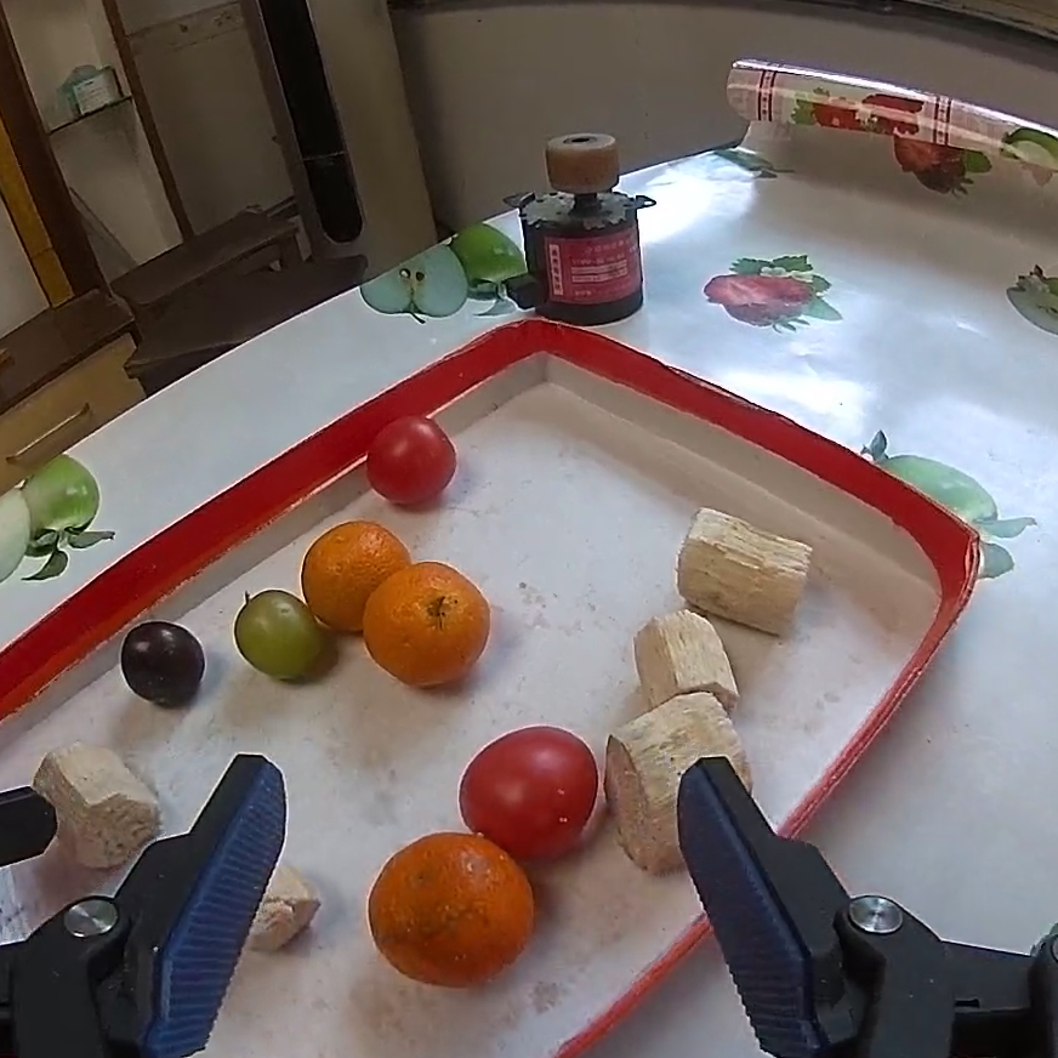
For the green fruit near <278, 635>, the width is 1.2 inches.
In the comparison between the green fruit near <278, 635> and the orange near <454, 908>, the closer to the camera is the orange.
